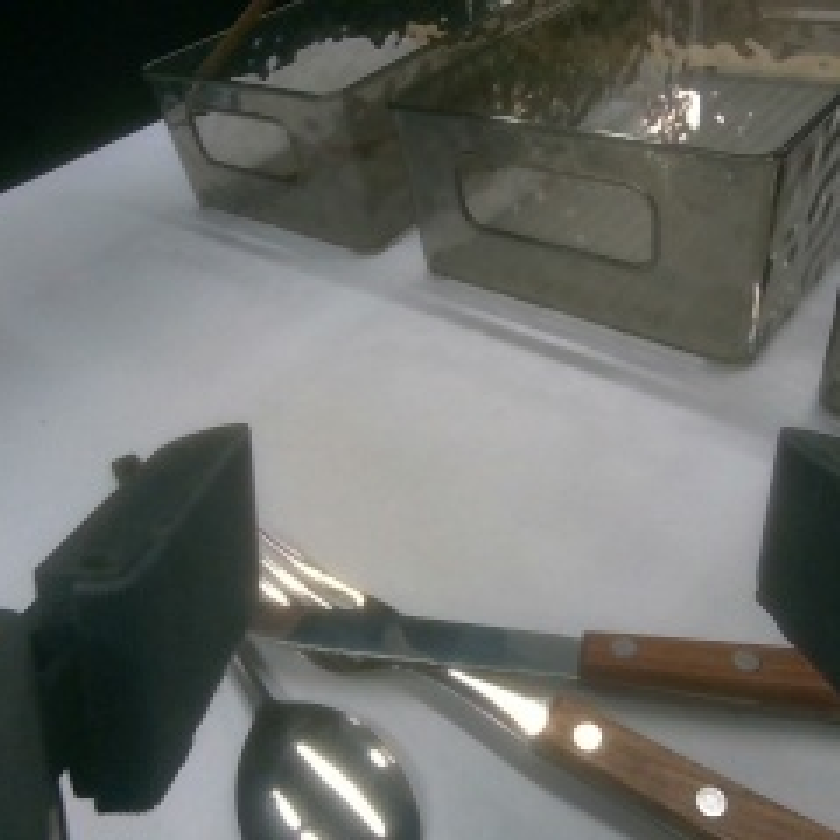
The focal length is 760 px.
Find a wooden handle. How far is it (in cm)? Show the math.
Position in the image: (764, 673)
Opposite edges: (716, 699), (724, 640)
Span in the image = √((724 - 716)² + (699 - 640)²) = 60 px
True span ≈ 1.3 cm
Distance = focal length · true span / span in the image = 760 · 1.3 / 60 = 16.5 cm
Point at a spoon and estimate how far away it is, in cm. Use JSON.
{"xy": [320, 782], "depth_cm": 17.7}
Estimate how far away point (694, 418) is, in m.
0.25
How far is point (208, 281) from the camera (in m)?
0.37
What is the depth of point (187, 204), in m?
0.44
